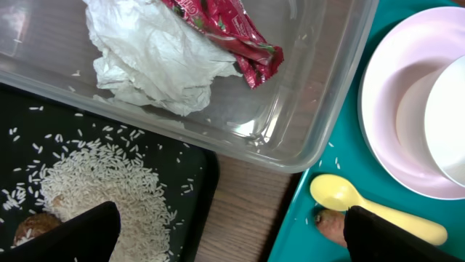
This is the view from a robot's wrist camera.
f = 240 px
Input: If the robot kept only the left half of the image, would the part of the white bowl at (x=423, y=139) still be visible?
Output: No
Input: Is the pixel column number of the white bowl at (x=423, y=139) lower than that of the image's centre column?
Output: No
